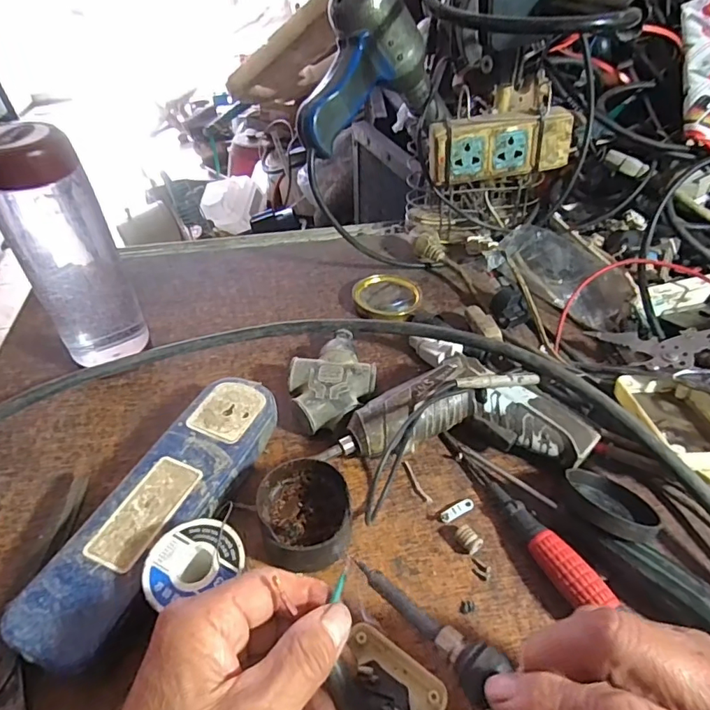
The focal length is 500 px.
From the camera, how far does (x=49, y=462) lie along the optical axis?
0.366 metres

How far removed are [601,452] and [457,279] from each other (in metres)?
0.230

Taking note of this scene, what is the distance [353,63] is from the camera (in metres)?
0.417

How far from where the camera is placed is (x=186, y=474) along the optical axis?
32.4 centimetres

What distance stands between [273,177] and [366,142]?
109.1 cm

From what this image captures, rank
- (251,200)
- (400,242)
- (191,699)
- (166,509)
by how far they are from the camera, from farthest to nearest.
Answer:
(251,200), (400,242), (166,509), (191,699)

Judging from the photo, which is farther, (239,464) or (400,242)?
(400,242)

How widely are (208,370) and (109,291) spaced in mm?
102

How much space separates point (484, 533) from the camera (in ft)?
1.082

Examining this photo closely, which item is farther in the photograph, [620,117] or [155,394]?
[620,117]

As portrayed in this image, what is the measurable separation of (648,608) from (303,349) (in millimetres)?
312

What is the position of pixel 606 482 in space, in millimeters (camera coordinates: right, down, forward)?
(176, 89, 348)

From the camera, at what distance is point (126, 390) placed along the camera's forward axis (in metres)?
0.416

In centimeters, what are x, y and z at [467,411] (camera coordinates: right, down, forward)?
(8.2, 4.1, 36.4)

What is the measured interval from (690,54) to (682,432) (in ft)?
1.343

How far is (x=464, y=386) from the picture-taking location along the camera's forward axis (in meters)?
0.343

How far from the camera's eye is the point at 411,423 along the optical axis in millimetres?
343

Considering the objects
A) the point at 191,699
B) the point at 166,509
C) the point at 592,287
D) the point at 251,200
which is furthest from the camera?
the point at 251,200

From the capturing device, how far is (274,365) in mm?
437

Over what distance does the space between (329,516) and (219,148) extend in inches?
94.87

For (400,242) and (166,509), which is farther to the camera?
(400,242)

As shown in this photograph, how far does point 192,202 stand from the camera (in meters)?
2.034

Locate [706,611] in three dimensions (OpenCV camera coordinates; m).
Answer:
(0.193, 0.141, 0.273)
